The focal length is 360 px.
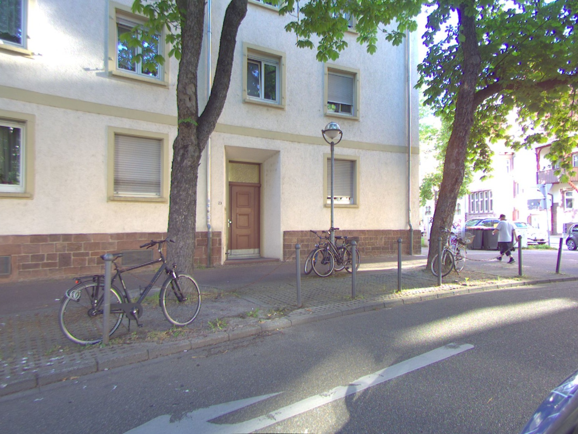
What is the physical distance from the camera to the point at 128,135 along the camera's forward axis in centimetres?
908

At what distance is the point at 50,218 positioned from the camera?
7.88m

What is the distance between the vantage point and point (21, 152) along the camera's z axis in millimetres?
7693

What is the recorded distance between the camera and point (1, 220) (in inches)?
288

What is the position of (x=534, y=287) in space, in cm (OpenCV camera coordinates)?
(537, 148, 807)

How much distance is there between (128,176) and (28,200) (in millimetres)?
2211

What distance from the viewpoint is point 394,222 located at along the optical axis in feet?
44.3

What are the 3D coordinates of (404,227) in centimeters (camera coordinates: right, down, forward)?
(430, 38, 1363)

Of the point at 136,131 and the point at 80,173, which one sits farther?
the point at 136,131

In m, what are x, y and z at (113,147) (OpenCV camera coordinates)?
(-4.35, -1.67, 8.71)

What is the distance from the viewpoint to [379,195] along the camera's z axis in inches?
522

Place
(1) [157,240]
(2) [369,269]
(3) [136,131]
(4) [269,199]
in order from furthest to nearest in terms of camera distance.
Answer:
(4) [269,199] → (2) [369,269] → (3) [136,131] → (1) [157,240]

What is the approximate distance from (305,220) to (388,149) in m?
4.29

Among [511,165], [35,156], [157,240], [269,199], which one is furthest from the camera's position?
[511,165]

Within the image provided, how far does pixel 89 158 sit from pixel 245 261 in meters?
4.94

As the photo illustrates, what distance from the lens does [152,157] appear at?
942 cm

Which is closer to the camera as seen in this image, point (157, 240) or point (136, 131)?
point (157, 240)

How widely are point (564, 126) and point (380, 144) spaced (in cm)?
555

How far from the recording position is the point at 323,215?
40.1 ft

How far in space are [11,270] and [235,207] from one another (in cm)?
597

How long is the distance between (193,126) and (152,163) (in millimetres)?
3973

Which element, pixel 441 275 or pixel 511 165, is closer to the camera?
pixel 441 275

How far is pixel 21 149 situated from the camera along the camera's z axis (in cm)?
768
